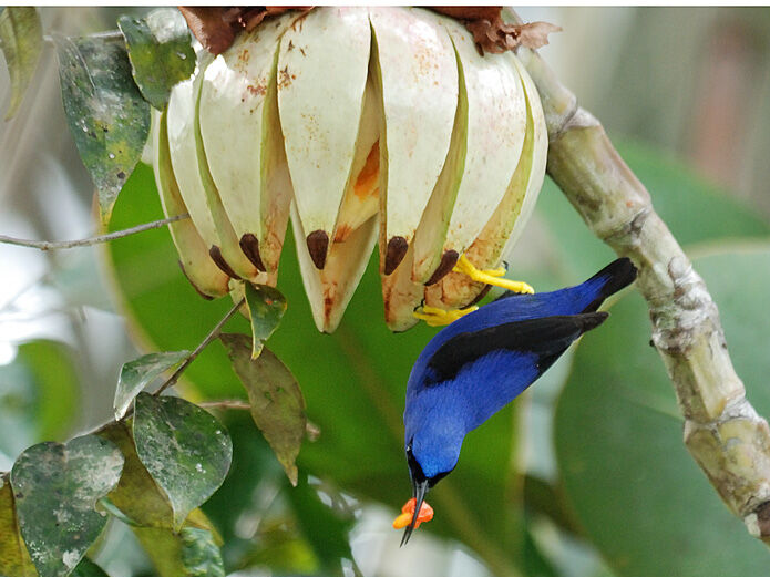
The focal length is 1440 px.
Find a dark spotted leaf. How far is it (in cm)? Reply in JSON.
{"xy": [103, 113], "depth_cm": 38.6}
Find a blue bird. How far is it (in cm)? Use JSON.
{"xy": [492, 367], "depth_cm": 40.7}
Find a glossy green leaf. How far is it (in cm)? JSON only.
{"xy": [325, 381], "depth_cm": 54.0}
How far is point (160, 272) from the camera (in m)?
0.54
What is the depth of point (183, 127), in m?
0.38
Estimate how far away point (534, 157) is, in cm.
38.2
